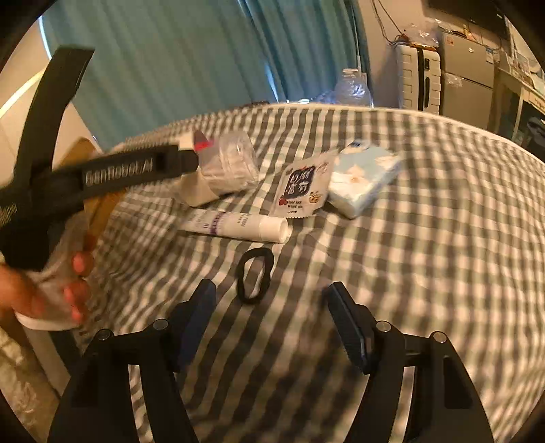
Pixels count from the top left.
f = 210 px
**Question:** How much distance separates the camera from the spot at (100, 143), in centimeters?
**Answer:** 65.2 cm

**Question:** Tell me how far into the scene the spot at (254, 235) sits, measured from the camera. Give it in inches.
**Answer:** 6.6 in

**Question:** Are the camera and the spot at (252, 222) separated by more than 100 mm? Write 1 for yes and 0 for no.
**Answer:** 1

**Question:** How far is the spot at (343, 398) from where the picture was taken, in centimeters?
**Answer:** 8.8 cm

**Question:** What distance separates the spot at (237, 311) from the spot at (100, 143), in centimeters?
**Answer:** 101.1 cm

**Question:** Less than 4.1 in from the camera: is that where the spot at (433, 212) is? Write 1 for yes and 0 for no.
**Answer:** 0

